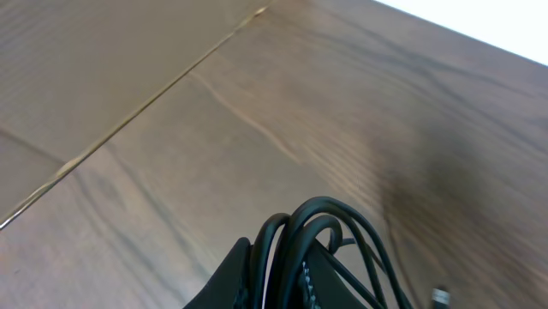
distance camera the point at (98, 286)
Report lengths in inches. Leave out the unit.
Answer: 14.7
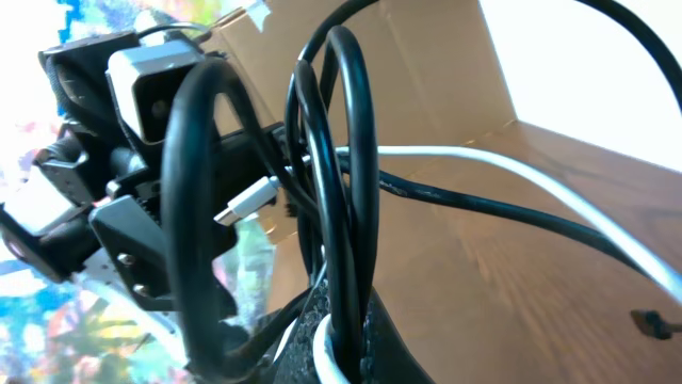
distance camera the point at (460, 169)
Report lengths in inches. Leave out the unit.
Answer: 35.4
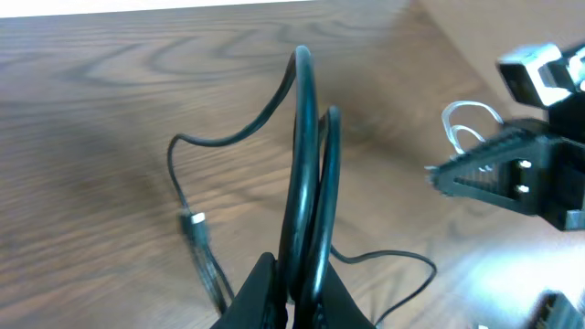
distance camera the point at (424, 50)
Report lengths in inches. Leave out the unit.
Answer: 29.4
